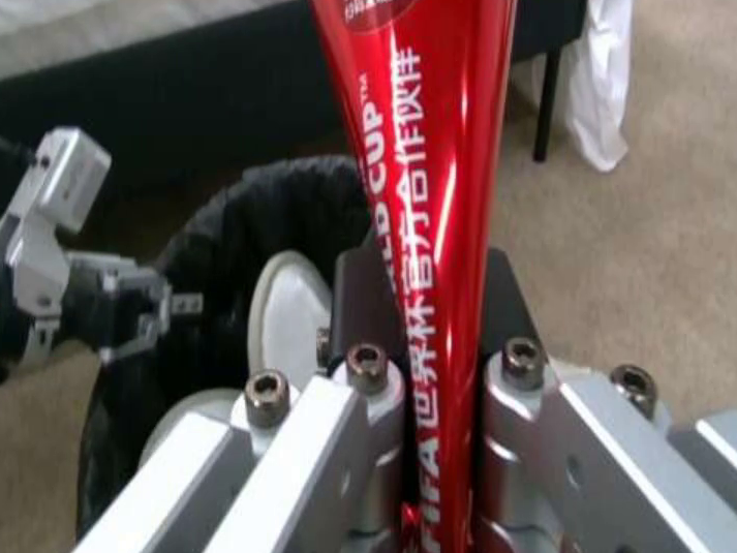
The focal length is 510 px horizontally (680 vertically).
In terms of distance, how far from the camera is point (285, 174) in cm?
37.0

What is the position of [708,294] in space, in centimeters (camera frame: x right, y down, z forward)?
(52.7, 2.0, 77.7)

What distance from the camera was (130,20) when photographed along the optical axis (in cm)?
57.5

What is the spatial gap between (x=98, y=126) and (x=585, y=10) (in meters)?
0.772

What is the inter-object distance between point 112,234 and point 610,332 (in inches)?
31.34

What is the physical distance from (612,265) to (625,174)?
0.706 feet

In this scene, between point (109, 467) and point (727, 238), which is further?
point (727, 238)

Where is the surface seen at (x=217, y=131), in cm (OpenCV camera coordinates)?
(-21.3, -15.4, 70.4)

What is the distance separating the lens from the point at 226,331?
396mm

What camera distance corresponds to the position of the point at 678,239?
2.783ft

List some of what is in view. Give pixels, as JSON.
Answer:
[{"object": "red soda can", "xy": [419, 129]}]

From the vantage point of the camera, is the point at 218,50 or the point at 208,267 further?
the point at 218,50

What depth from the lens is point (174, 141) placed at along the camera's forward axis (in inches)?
26.85

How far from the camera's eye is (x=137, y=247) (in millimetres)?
812

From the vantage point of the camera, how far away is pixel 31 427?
0.674m

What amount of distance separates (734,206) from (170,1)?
37.51 inches

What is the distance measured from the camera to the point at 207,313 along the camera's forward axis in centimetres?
38.5

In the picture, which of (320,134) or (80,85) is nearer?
(80,85)
